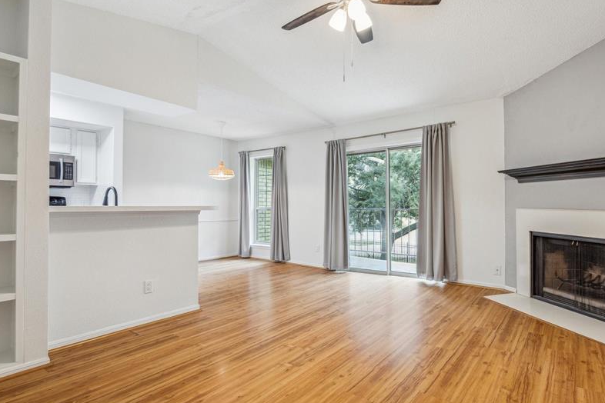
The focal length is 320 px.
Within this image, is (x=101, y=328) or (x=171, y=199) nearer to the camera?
(x=101, y=328)

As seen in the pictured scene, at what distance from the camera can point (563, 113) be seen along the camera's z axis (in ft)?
11.0

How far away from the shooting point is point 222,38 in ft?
12.7

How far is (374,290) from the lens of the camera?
4340 millimetres

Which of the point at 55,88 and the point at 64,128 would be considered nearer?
the point at 55,88

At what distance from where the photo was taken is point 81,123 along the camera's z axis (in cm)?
474

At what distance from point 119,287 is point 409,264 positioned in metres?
4.08

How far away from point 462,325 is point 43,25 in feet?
14.1

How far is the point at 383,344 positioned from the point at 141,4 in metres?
3.74

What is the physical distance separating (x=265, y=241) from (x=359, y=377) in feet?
17.8

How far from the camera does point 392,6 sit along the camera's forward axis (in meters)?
2.97

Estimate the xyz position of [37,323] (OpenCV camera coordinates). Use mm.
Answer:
(-1907, 887, 2445)

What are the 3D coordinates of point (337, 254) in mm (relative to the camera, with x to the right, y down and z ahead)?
(653, 951, 5681)

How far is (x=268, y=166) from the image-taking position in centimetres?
743

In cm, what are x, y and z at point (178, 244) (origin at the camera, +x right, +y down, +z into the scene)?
(-131, 47, 351)

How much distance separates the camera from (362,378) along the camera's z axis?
2.10 m

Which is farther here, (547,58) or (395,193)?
(395,193)

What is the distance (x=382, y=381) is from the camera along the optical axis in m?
2.04

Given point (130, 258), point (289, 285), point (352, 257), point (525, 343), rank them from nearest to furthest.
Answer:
1. point (525, 343)
2. point (130, 258)
3. point (289, 285)
4. point (352, 257)

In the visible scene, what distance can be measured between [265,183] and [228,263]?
6.55ft

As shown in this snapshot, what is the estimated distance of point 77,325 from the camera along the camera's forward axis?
9.20 ft

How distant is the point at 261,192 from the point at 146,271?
4.41 m

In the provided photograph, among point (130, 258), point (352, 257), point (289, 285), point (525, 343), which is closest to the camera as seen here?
point (525, 343)
